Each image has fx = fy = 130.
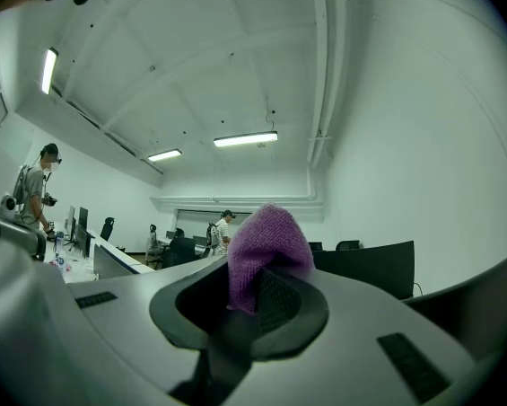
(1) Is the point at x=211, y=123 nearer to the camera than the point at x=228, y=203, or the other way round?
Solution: point at x=211, y=123
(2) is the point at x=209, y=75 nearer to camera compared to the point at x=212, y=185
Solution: yes
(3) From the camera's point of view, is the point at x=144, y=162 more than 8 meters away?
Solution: no
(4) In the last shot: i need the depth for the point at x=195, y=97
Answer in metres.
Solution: 1.96
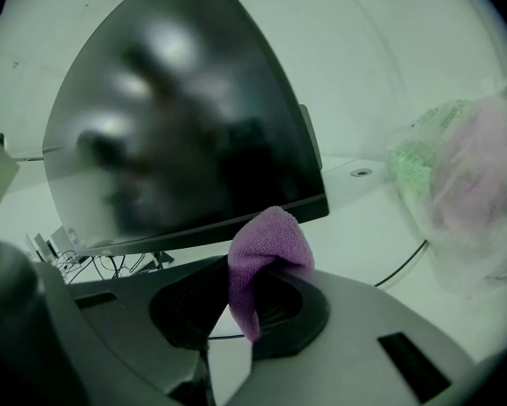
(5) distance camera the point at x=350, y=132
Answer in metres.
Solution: 0.52
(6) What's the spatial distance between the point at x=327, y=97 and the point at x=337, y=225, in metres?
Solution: 0.68
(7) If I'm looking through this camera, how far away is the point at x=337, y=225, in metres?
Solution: 0.25
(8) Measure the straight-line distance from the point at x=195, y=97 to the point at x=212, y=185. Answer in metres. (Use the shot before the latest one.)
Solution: 2.52
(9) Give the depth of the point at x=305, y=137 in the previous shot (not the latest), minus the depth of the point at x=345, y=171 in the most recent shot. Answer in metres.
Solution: 2.34
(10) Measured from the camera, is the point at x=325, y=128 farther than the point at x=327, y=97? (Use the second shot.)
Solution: yes
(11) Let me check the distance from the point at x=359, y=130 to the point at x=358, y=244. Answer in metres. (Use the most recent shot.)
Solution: 0.55
